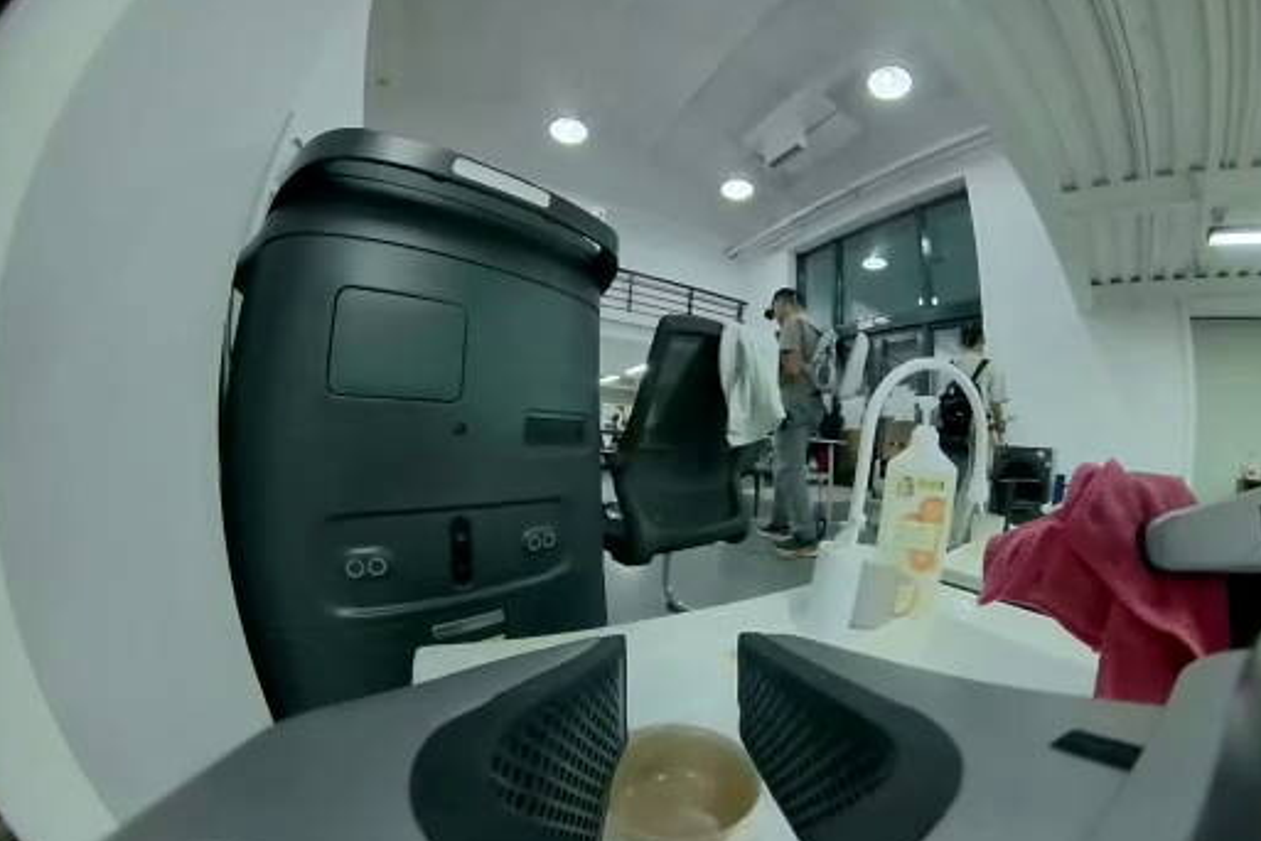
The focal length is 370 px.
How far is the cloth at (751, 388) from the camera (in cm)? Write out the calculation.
Actual size ≈ 26.8 cm
Endpoints: (744, 329), (758, 438)
Apparent size = sqrt((758 - 744)^2 + (438 - 329)^2) = 110 px
Distance = focal length * actual size / apparent size = 370 * 26.8 / 110 = 90.1 cm
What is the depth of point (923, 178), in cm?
377.5
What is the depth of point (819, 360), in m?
2.05
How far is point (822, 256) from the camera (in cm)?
590.9
